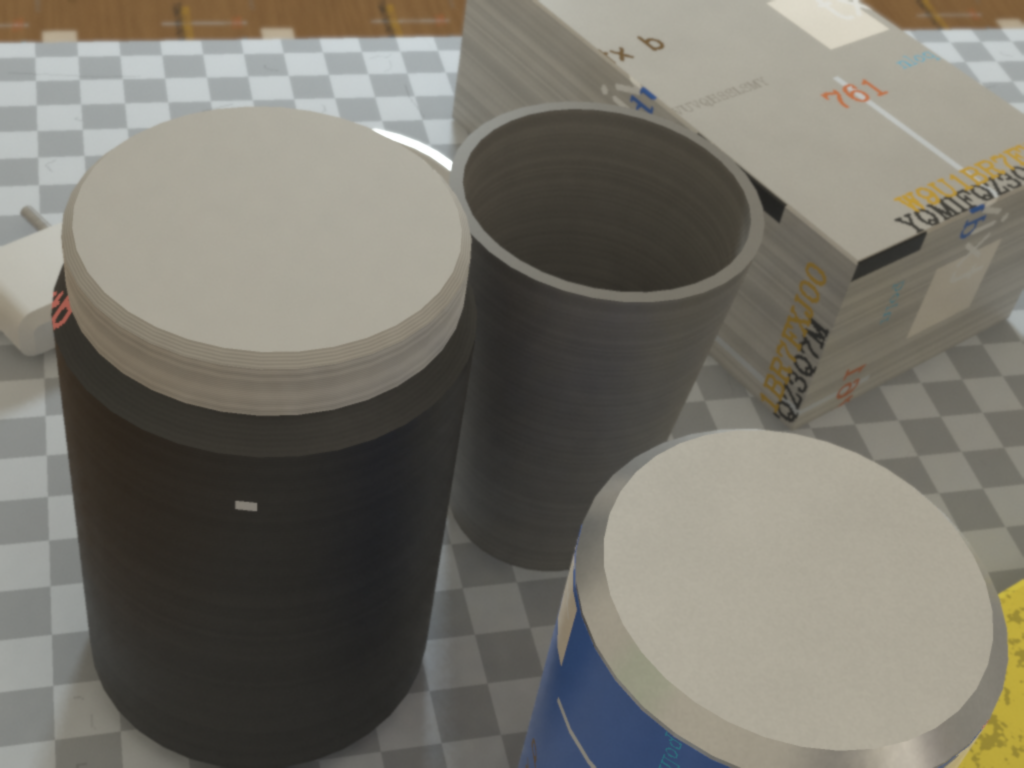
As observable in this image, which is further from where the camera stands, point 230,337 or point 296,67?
point 296,67

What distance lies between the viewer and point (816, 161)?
0.41 meters

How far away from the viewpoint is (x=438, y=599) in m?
0.37

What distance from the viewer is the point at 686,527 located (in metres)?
0.25

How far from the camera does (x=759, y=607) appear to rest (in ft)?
0.79

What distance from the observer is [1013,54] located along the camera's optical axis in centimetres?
59.7

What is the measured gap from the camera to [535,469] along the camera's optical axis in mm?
345

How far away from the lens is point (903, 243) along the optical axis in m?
0.39

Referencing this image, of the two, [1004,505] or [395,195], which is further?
[1004,505]

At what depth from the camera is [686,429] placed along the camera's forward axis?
0.42 m

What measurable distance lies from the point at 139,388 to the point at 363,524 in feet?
0.16

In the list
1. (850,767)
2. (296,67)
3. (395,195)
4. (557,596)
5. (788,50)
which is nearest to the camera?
(850,767)

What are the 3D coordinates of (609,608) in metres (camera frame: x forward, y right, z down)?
(0.236, 0.016, 0.036)

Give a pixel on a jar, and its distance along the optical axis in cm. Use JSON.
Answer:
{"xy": [261, 424], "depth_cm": 24.9}

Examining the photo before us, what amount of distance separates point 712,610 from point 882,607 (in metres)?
0.03

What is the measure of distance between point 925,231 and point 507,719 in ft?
0.56

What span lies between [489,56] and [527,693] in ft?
0.73

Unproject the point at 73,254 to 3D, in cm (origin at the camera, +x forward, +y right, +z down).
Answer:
(25.0, -7.5, -2.2)
